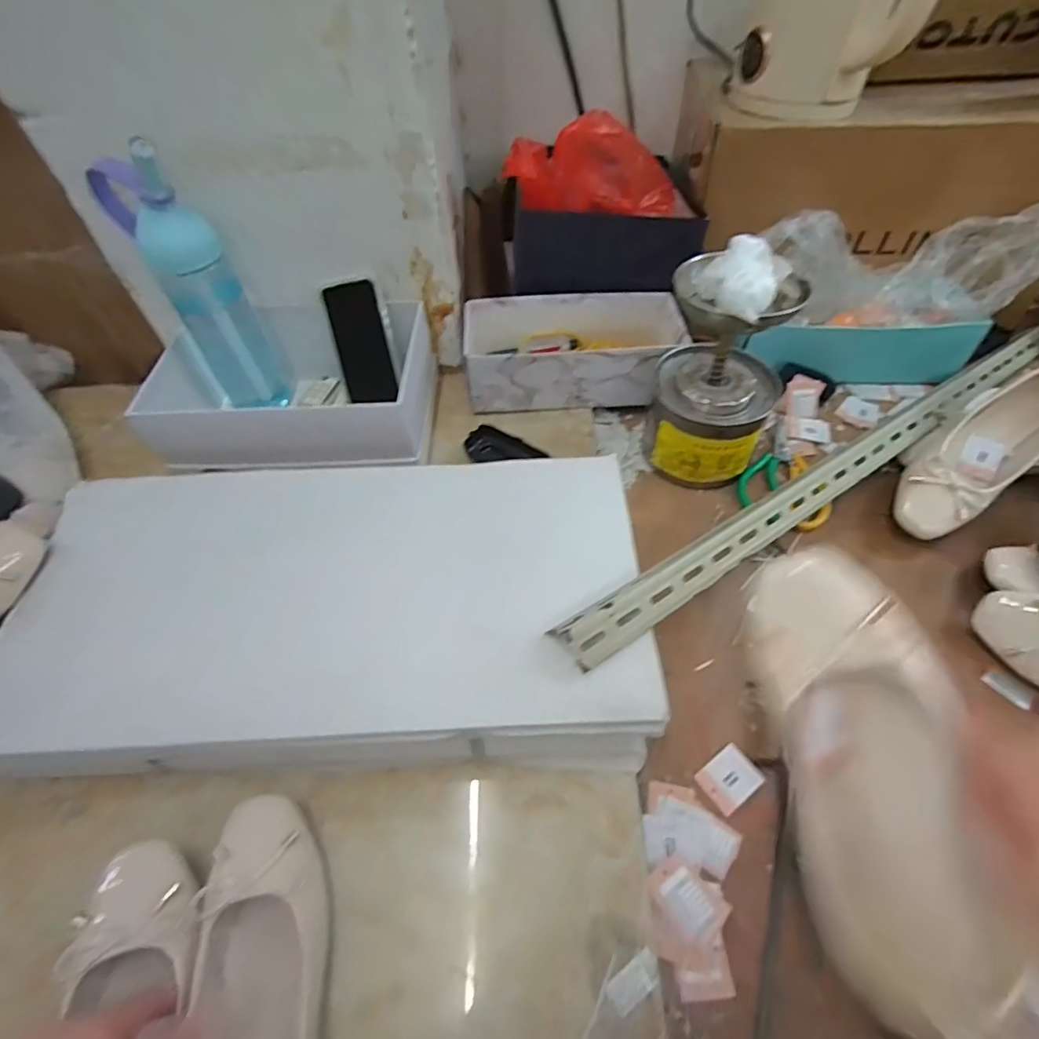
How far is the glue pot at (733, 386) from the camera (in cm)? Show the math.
Edges: (757, 238), (685, 486)
Real span ≈ 28.5 cm
Span in pixels = √((757 − 685)² + (486 − 238)²) = 258 px
Focal length ≈ 540 px
Depth = focal length × real span / span in pixels = 540 × 28.5 / 258 = 59.7 cm
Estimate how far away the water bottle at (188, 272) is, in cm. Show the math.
Edges: (129, 140), (289, 401)
Real span ≈ 36.2 cm
Span in pixels = √((289 − 129)² + (401 − 140)²) = 306 px
Depth = focal length × real span / span in pixels = 540 × 36.2 / 306 = 63.9 cm
